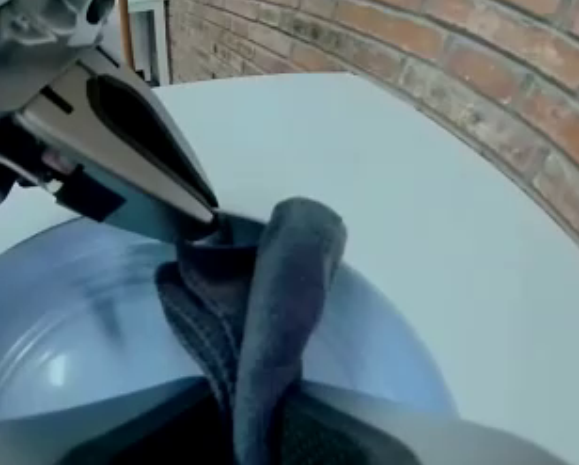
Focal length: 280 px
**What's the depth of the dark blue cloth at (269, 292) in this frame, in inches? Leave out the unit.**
4.0

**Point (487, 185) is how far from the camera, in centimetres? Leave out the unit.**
31.4

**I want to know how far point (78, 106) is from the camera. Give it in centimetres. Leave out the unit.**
8.3

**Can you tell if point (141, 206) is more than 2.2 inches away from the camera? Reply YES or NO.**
YES

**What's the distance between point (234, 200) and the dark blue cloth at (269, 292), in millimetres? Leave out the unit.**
130

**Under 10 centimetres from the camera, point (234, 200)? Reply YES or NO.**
NO

